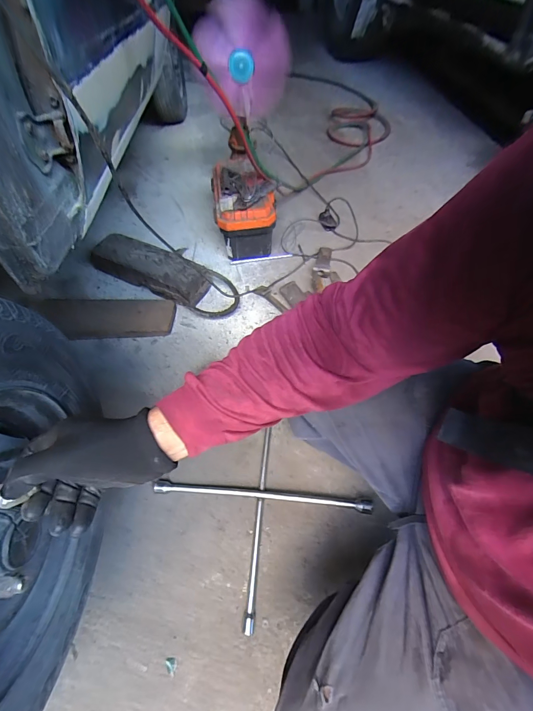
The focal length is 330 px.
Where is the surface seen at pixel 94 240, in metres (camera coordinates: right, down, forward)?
(-0.663, -0.442, 1.248)

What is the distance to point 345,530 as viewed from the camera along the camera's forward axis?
734mm

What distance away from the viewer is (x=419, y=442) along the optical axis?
441 millimetres

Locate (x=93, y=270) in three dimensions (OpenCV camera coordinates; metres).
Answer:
(-0.650, -0.317, 1.211)

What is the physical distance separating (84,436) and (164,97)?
189.5cm

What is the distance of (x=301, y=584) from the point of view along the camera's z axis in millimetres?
680

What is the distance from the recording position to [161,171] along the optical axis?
154.7 centimetres

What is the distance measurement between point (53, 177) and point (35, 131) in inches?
2.56

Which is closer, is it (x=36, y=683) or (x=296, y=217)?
(x=36, y=683)

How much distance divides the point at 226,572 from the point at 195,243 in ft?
3.700

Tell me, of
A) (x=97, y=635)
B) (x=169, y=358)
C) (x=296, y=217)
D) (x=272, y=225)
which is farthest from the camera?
(x=296, y=217)

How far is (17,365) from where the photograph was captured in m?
0.356

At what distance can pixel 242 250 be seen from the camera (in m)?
1.225

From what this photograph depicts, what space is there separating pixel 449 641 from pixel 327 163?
6.405 ft

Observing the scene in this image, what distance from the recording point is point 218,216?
3.740 ft

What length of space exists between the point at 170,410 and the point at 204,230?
1.165 m

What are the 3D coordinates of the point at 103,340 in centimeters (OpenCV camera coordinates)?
(-52.4, -4.8, 103.4)

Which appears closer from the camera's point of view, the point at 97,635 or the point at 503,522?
the point at 503,522

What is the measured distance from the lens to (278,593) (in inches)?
26.46

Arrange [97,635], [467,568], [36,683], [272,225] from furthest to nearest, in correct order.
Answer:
[272,225] > [97,635] > [36,683] > [467,568]

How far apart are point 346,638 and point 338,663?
2.7 cm

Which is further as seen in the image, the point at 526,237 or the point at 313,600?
the point at 313,600

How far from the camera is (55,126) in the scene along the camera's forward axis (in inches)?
19.43
